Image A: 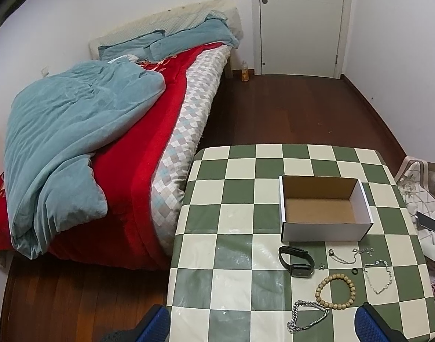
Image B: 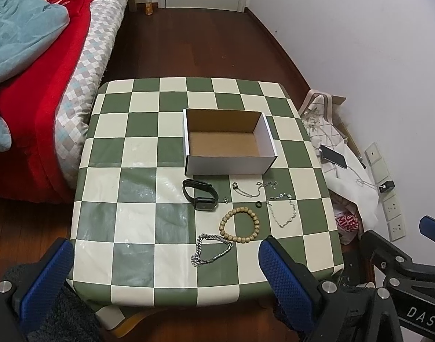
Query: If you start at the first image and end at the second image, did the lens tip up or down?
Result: down
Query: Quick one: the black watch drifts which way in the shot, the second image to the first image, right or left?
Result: right
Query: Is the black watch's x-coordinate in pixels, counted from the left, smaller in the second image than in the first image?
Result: yes
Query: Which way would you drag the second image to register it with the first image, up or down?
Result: down
